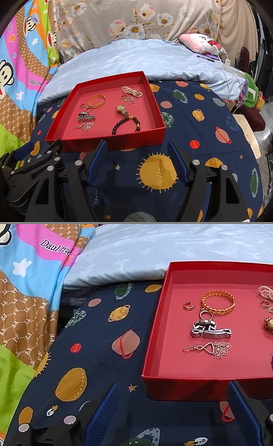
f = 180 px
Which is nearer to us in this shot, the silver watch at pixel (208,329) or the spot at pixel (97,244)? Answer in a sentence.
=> When the silver watch at pixel (208,329) and the spot at pixel (97,244) are compared by distance to the camera, the closer is the silver watch at pixel (208,329).
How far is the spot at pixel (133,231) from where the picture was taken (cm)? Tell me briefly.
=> The spot at pixel (133,231) sits 59.8 cm from the camera.
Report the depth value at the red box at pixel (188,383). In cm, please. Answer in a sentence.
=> Along the camera's viewing axis, the red box at pixel (188,383) is 13.9 cm out.
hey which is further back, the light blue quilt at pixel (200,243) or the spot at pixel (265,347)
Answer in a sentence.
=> From the camera's viewpoint, the farther of the light blue quilt at pixel (200,243) and the spot at pixel (265,347) is the light blue quilt at pixel (200,243).
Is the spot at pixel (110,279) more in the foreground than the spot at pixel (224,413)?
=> no
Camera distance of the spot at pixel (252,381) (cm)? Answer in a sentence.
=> The z-distance from the camera to the spot at pixel (252,381) is 12.0 cm.
